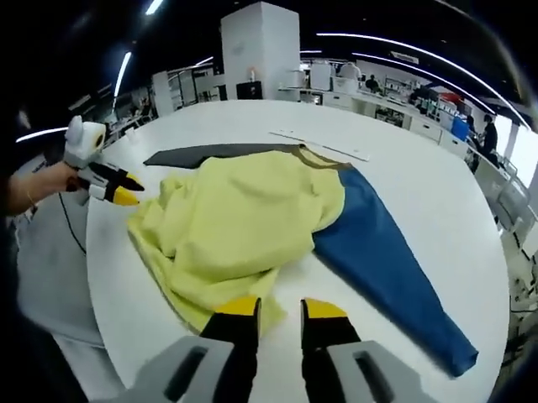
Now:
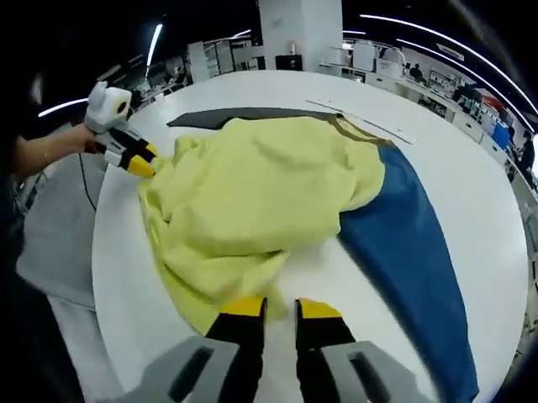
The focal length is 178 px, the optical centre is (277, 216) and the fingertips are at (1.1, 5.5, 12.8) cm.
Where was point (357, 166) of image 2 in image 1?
[321, 192]
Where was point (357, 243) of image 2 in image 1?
[330, 256]
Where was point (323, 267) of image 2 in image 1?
[306, 278]
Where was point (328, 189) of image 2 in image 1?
[299, 215]
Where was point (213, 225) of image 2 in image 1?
[214, 256]
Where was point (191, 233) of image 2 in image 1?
[195, 264]
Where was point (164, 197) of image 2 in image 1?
[161, 236]
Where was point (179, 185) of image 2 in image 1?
[173, 224]
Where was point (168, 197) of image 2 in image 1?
[164, 235]
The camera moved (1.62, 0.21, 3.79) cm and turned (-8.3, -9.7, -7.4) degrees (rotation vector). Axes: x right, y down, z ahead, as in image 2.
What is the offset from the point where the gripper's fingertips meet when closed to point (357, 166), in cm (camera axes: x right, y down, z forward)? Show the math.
Same point in image 1: (321, 192)
Lens distortion: small
Without the rotation = (321, 192) rotated by (8.3, 9.7, 7.4) degrees = (361, 171)
Disparity in y = 171 - 166 = 5 px, too small to triangulate
Depth ≈ 19.5 cm
Right of the camera ≈ 9.7 cm
Down from the camera ≈ -6.1 cm
From the fingertips = (right, down, depth) - fingertips = (9.7, -6.1, 19.5) - (1.1, 5.5, 12.8) = (8.6, -11.6, 6.7) cm
Would closing now pinch that exact spot? no
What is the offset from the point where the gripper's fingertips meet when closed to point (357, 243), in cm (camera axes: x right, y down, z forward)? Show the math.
Same point in image 1: (330, 256)
Lens distortion: small
Without the rotation = (330, 256) rotated by (8.3, 9.7, 7.4) degrees = (359, 240)
Disparity in y = 240 - 243 = -3 px, too small to triangulate
Depth ≈ 14.2 cm
Right of the camera ≈ 6.9 cm
Down from the camera ≈ 2.3 cm
From the fingertips = (right, down, depth) - fingertips = (6.9, 2.3, 14.2) - (1.1, 5.5, 12.8) = (5.8, -3.2, 1.4) cm
Would closing now pinch that exact spot? no
